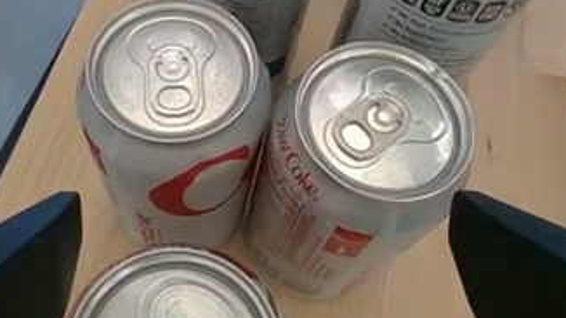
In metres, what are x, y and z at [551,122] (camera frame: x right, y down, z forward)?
(0.224, -0.032, 0.507)

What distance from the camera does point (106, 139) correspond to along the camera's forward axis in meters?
0.166

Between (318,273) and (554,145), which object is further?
(554,145)

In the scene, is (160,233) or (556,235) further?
(160,233)

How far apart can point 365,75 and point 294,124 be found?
0.029 m

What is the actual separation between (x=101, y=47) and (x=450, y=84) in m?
0.109

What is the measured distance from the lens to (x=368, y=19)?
203mm

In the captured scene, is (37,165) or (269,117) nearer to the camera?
(269,117)

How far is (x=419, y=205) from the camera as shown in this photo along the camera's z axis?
0.167 m

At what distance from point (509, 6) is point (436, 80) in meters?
0.031

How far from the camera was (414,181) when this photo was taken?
0.167 m

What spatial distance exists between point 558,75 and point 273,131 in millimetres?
430

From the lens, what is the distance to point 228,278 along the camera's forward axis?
0.148 m

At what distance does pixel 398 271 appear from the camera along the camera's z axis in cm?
43.6

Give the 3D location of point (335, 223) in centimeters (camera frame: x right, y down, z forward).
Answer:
(1.5, 1.9, 17.1)

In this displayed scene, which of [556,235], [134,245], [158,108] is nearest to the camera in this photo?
[556,235]

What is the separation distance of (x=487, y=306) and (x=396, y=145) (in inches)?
3.00

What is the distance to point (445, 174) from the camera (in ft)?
0.558

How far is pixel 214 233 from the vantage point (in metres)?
0.233

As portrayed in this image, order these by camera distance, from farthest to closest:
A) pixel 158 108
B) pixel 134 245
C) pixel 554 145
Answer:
1. pixel 554 145
2. pixel 134 245
3. pixel 158 108

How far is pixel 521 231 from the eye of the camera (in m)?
0.091

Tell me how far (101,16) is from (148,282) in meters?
0.221

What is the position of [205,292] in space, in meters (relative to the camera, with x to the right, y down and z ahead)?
(-0.020, 0.034, 0.144)
